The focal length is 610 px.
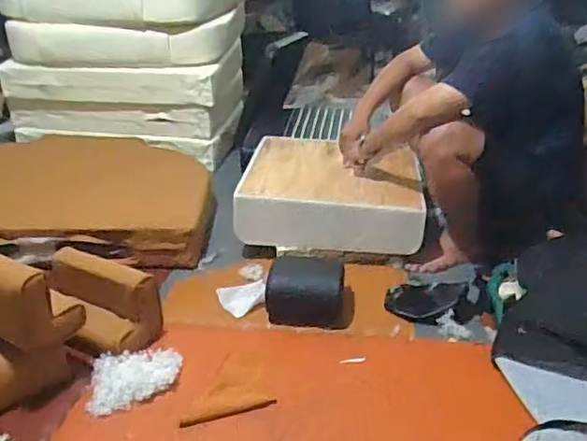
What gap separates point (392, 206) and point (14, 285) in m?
0.94

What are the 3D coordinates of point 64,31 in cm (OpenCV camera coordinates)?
(-85.9, -70.8, 227.1)

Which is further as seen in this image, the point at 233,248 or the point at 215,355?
the point at 233,248

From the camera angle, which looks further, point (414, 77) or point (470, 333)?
point (414, 77)

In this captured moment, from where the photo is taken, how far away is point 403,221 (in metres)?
1.63

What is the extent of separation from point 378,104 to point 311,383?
963 millimetres

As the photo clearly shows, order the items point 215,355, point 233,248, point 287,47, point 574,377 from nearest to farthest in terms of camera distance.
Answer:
point 574,377 < point 215,355 < point 233,248 < point 287,47

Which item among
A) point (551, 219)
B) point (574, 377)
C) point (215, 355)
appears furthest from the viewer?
point (551, 219)

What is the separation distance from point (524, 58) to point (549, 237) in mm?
464

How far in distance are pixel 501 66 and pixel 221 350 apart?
981mm

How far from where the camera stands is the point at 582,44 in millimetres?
2478

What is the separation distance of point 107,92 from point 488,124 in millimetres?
1449

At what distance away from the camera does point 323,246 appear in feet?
5.53

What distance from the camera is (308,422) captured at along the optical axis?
1.17 metres

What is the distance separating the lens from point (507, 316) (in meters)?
1.39

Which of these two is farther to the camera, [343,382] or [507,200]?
[507,200]

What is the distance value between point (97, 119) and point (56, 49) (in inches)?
12.03

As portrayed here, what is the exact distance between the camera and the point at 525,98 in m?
1.54

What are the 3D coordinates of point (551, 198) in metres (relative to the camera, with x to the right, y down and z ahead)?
(0.674, -0.057, 1.582)

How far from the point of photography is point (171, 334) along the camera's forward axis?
54.27 inches

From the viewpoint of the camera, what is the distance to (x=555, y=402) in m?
1.16

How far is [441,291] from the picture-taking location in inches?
58.26

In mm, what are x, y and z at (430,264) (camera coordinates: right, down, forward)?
(374, 121, 1659)
